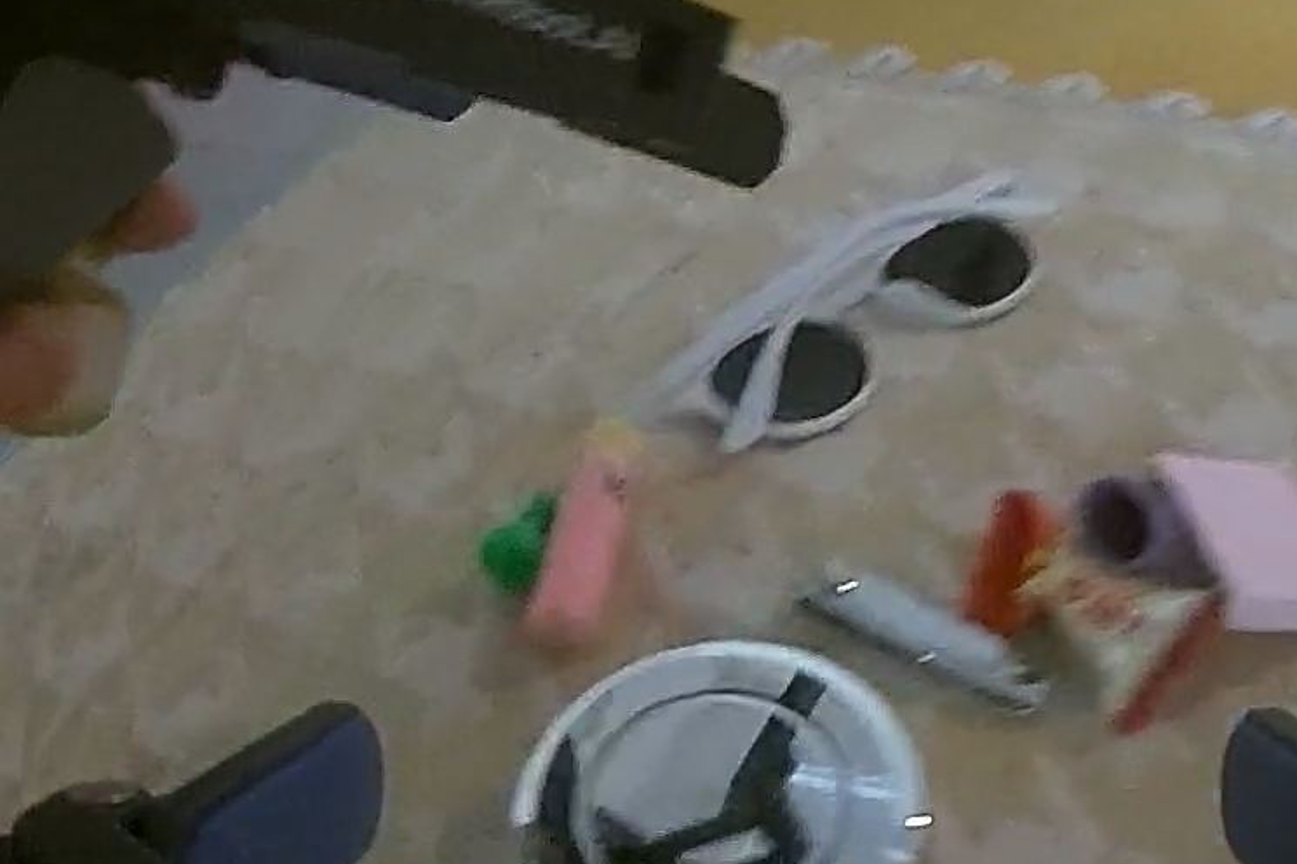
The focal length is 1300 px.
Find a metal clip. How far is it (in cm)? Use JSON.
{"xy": [925, 633], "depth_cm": 27.0}
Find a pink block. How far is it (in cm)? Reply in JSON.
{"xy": [1264, 563], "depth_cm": 25.7}
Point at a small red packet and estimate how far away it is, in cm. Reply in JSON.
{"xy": [1116, 615], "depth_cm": 25.8}
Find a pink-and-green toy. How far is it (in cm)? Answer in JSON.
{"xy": [568, 554], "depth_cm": 29.1}
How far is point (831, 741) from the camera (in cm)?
23.8
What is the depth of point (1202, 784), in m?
0.25
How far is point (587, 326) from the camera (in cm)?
37.1
